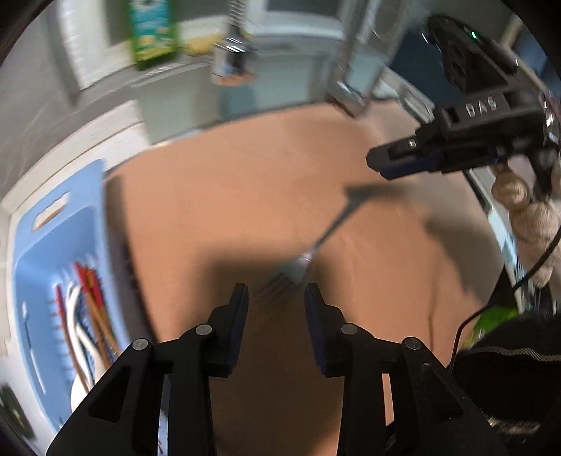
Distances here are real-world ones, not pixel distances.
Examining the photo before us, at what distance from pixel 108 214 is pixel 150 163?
0.264 feet

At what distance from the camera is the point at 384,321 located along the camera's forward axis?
0.167 metres

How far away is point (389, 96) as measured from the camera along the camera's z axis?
1.339 feet

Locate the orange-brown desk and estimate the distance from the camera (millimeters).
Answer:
[228, 196], 207 millimeters

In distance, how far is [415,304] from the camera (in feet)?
0.574

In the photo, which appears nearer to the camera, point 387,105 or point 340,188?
point 340,188

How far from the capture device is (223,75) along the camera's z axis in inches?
6.54

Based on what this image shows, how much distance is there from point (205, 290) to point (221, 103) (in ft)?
0.868

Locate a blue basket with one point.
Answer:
(49, 242)

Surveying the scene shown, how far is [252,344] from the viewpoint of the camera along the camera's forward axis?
6.09 inches

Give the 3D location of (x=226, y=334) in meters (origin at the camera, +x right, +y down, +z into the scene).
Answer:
(-0.020, 0.040, 0.077)

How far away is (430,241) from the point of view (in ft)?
0.676

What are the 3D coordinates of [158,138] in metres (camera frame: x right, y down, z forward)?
(-0.175, -0.140, 0.263)

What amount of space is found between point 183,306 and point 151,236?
0.250ft

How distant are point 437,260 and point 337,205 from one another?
0.450 ft

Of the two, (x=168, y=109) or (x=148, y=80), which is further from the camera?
(x=168, y=109)

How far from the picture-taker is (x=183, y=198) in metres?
0.203

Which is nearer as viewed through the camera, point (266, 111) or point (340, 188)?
point (340, 188)

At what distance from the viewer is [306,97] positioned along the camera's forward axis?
33.3 centimetres

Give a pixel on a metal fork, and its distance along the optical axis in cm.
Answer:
[309, 258], 18.7 cm
